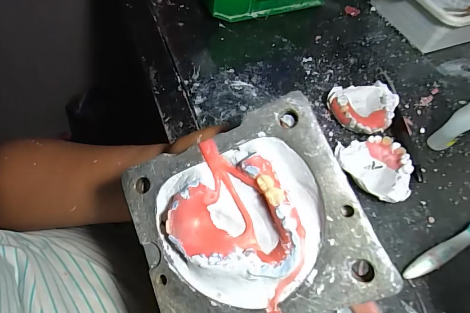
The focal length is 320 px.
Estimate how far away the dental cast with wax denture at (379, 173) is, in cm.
30.1
